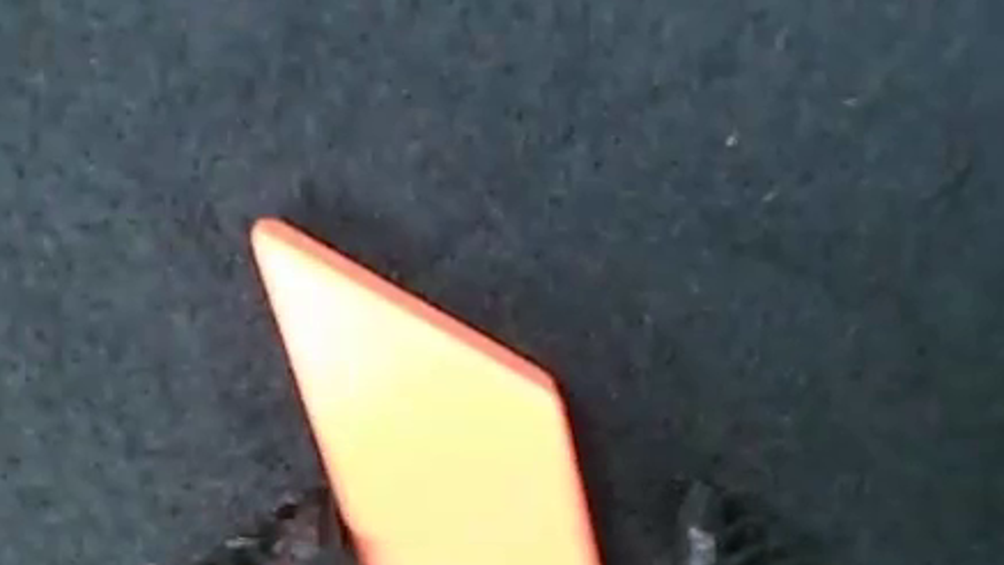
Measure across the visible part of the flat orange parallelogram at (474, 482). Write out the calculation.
Real span ≈ 2.8 cm
Endpoints: (347, 525), (572, 450)
Span in the image = √((572 − 347)² + (525 − 450)²) = 237 px
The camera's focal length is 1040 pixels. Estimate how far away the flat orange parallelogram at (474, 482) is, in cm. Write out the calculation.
Distance = focal length × real span ÷ span in the image = 1040 × 2.8 ÷ 237 = 12.3 cm
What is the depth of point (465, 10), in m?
0.102
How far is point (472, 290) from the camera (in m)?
0.113
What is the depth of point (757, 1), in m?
0.102
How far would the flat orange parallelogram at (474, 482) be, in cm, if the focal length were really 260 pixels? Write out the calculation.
Distance = focal length × real span ÷ span in the image = 260 × 2.8 ÷ 237 = 3.1 cm
